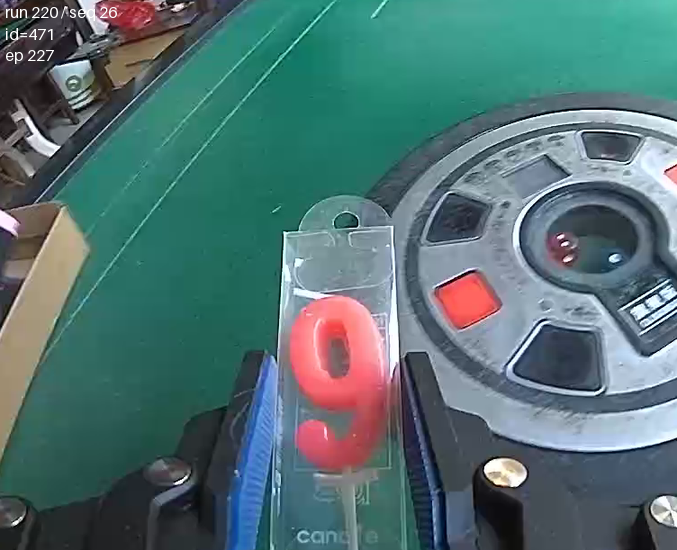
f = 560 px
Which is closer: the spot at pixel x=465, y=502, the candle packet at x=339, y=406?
In the depth comparison of the spot at pixel x=465, y=502 and the candle packet at x=339, y=406, the closer one is the spot at pixel x=465, y=502.

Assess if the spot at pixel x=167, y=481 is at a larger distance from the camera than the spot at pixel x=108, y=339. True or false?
false

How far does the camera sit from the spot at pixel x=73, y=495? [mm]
Measured from the camera, the spot at pixel x=73, y=495 is 209 mm away.

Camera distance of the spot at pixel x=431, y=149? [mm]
The distance from the camera to the spot at pixel x=431, y=149 comes out to 293 mm.

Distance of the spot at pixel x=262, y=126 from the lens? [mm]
The distance from the camera to the spot at pixel x=262, y=126 comes out to 372 mm.

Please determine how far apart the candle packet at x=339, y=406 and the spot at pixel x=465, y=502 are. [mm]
Going straight from the candle packet at x=339, y=406 to the spot at pixel x=465, y=502 covers 41 mm.

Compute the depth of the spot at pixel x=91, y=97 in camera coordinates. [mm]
Along the camera's viewing axis, the spot at pixel x=91, y=97 is 2713 mm out.

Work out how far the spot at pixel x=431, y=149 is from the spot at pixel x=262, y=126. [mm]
Measured in 3D, the distance from the spot at pixel x=431, y=149 to the spot at pixel x=262, y=126 is 135 mm.

